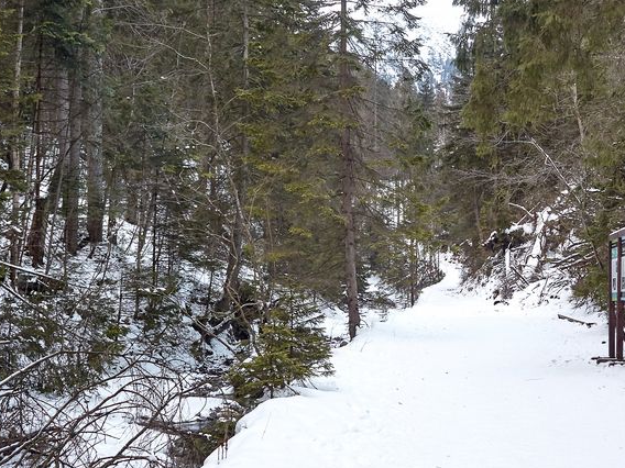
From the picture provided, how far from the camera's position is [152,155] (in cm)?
1586

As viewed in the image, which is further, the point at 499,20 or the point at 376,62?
the point at 376,62

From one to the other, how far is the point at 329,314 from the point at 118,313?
381 inches

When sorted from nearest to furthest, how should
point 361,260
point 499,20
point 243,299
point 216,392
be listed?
point 216,392 < point 499,20 < point 243,299 < point 361,260

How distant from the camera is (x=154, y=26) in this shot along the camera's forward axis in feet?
50.4

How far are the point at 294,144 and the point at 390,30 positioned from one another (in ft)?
13.1

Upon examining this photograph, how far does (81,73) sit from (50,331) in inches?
238

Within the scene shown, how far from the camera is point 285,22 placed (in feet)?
58.2

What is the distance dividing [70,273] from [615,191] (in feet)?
35.9

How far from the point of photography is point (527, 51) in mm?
10438

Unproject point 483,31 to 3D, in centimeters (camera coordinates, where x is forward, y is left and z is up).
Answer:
(1193, -322, 379)

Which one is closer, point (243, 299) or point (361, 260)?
point (243, 299)

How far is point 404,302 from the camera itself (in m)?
32.3

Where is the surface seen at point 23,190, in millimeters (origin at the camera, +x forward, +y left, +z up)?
(11303, 4605, 716)

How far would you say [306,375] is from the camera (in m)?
8.80

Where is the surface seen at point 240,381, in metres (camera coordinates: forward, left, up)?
(8.37, 0.85, -1.83)

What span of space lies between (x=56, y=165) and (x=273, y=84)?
18.9ft

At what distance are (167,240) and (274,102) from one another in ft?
14.1

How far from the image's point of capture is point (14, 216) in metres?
12.2

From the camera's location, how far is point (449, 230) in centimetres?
3262

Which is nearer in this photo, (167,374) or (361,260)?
(167,374)

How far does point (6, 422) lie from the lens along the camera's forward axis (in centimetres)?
668

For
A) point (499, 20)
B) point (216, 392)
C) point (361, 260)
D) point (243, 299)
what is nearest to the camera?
point (216, 392)
